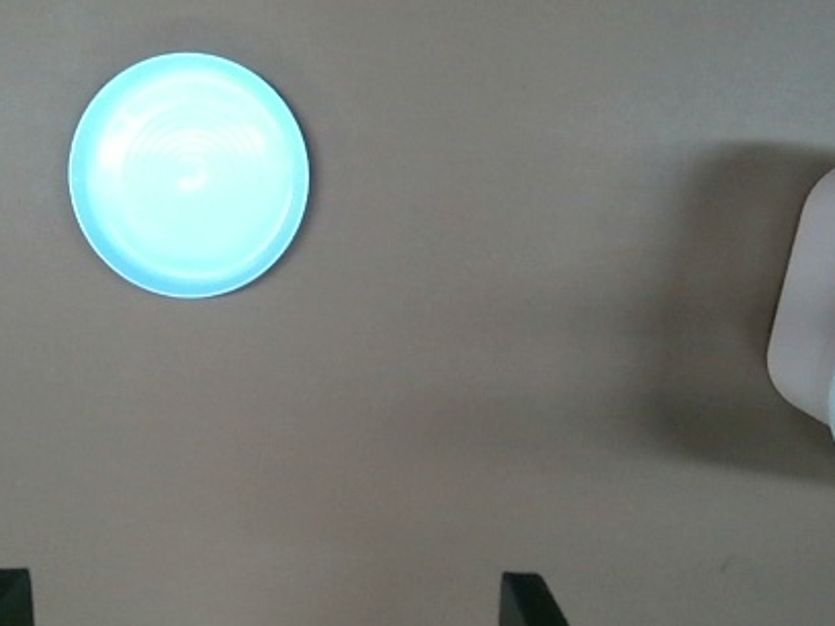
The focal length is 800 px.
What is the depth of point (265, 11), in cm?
60.3
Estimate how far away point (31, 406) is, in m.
0.657
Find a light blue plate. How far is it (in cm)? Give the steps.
Position in the image: (189, 166)
Edges: (189, 54), (189, 297)
Size in the image = 297 - 54 = 243 px
Physical size: about 18.5 cm
Distance from the camera = focal length * physical size / size in the image = 800 * 18.5 / 243 = 60.9 cm
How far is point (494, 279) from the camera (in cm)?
62.4
